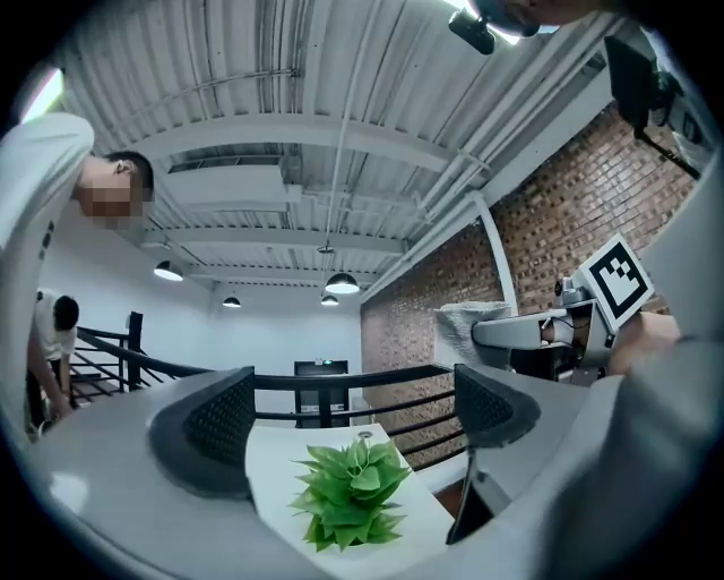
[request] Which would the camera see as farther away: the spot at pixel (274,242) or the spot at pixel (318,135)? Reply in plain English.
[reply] The spot at pixel (274,242) is the more distant one.
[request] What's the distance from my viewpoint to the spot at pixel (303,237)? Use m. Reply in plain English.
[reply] Looks like 2.79 m.
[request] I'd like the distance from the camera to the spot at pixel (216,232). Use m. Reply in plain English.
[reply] It's 2.40 m away.
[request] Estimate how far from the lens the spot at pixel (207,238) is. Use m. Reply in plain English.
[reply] It's about 2.33 m away.
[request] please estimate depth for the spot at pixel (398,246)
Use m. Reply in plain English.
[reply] I'd say 3.21 m.
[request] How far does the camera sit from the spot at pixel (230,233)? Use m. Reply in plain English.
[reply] Roughly 2.47 m from the viewpoint.
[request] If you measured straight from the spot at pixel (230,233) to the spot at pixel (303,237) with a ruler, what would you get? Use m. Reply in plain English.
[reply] approx 1.32 m
